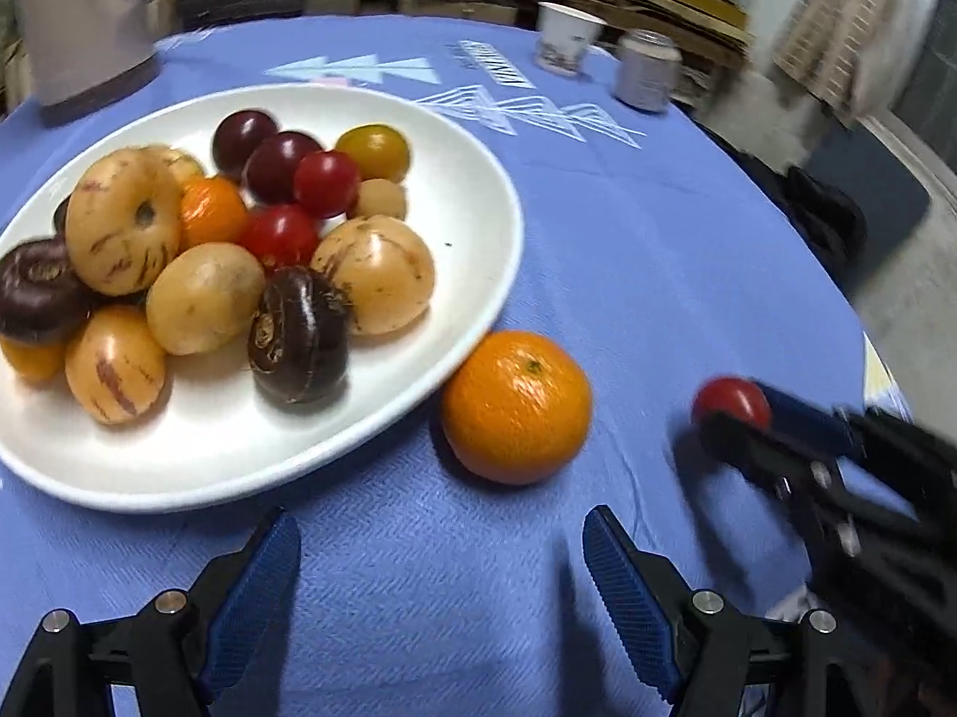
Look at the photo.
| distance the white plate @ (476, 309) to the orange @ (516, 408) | 1.5 inches. |
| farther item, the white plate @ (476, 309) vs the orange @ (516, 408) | The white plate. |
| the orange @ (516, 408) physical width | 1.7 inches. |
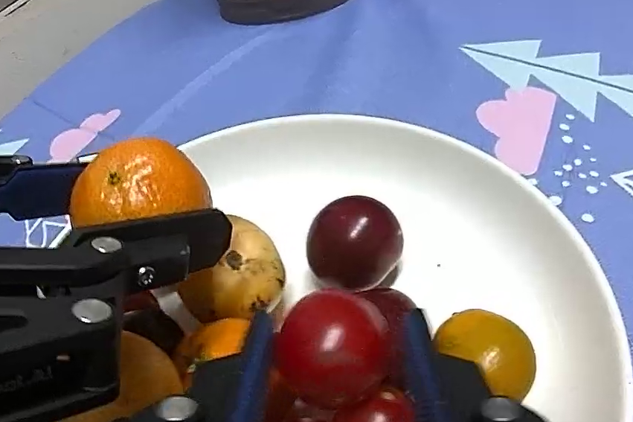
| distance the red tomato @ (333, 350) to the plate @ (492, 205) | 4.5 inches. |
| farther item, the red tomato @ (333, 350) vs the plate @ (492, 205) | The plate. |
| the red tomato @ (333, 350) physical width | 1.2 inches. |
